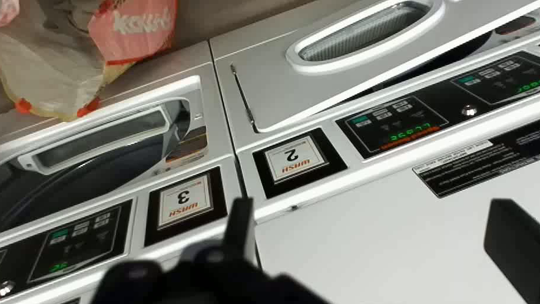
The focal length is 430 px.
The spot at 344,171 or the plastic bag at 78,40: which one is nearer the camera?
The spot at 344,171.
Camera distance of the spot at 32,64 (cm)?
113.4 cm.
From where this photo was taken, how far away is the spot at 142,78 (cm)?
125.0 cm.
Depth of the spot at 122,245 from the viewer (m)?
0.597 m.
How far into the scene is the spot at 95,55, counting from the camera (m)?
1.216 m.
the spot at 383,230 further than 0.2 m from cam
Yep.
